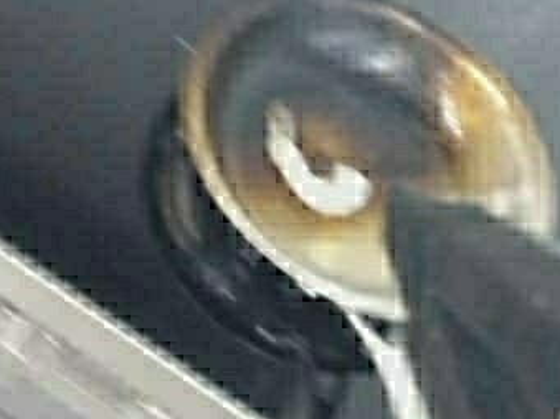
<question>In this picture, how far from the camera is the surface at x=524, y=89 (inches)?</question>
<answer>Looks like 24.7 inches.</answer>
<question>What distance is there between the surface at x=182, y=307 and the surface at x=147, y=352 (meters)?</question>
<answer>Around 0.025 meters, point to point.</answer>
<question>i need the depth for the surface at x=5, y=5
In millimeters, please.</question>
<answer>It's about 514 millimeters away.</answer>
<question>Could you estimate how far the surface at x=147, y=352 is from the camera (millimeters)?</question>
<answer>Around 463 millimeters.</answer>
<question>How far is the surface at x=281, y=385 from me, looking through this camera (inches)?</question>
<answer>Somewhere near 18.7 inches.</answer>
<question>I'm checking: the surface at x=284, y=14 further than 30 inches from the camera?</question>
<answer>No.</answer>
